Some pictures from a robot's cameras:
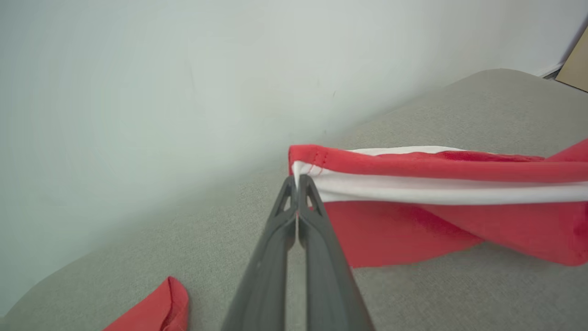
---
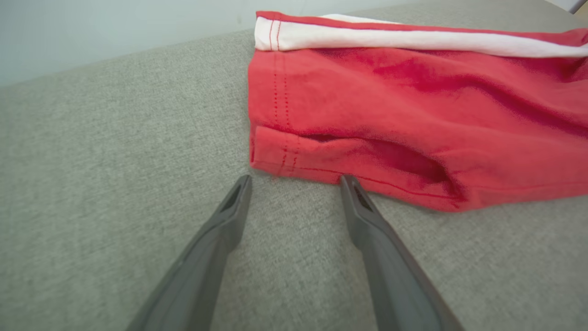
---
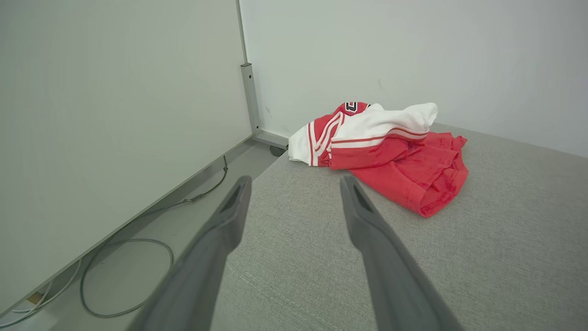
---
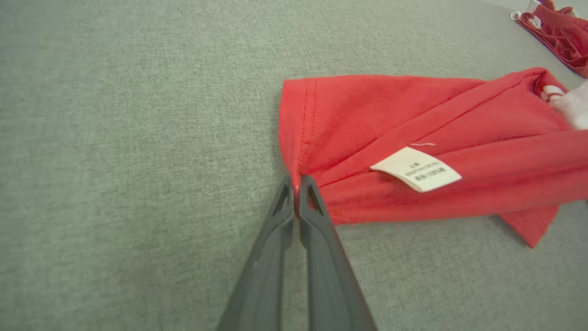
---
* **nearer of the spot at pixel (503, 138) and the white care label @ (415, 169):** the white care label @ (415, 169)
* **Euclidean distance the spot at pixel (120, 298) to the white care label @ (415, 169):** 12.6 cm
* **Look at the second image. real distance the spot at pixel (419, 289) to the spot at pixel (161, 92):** 14.5 cm
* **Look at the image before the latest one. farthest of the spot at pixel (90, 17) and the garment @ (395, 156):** the spot at pixel (90, 17)
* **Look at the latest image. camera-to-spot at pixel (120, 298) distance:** 7.7 cm
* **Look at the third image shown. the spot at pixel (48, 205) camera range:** 48.7 cm
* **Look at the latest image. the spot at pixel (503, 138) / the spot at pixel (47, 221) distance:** 23.3 cm
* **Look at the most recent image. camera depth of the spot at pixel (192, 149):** 10.4 cm
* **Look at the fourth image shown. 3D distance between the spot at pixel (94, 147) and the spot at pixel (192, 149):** 4.1 cm
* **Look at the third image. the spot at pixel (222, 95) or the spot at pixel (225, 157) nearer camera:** the spot at pixel (222, 95)
